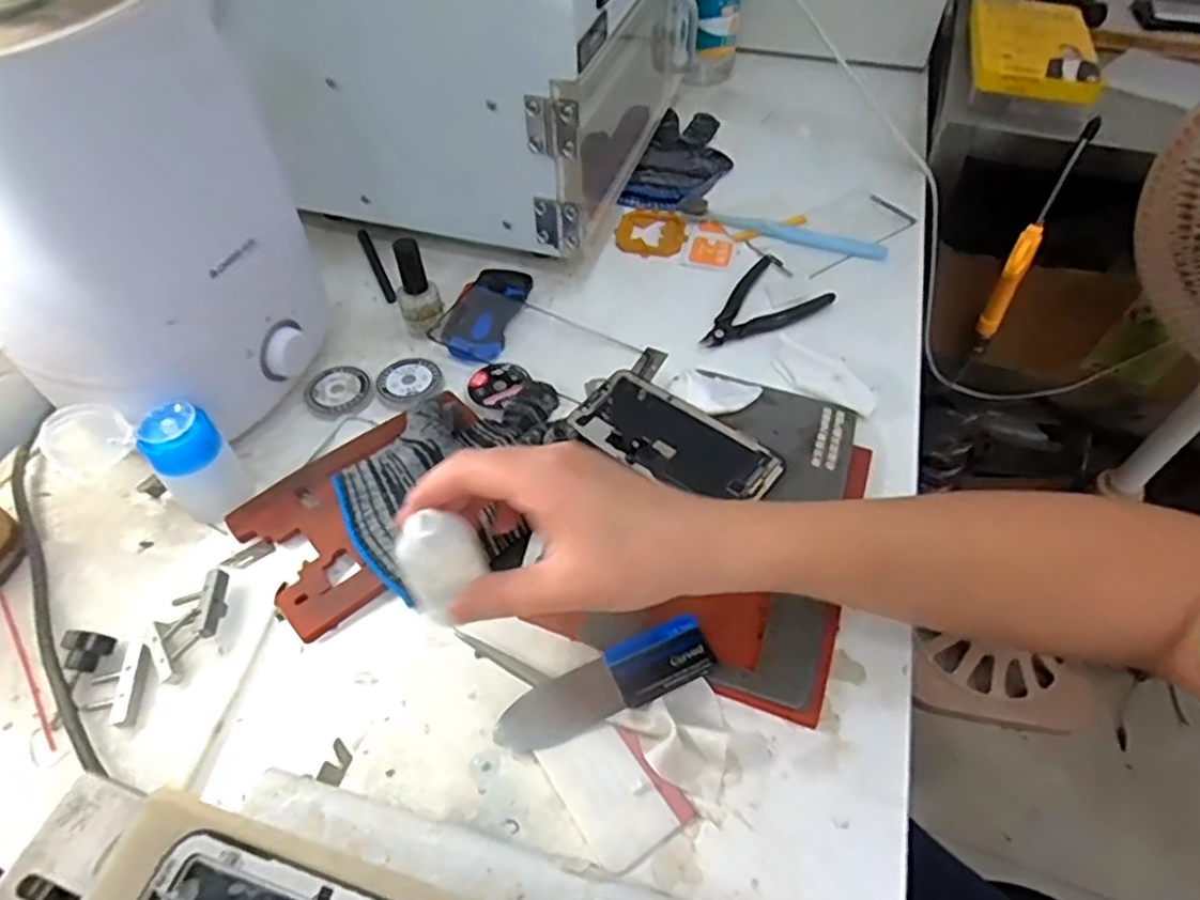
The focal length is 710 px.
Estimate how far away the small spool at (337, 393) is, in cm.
52.0
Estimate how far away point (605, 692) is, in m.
0.366
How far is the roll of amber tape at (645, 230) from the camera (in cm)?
64.5
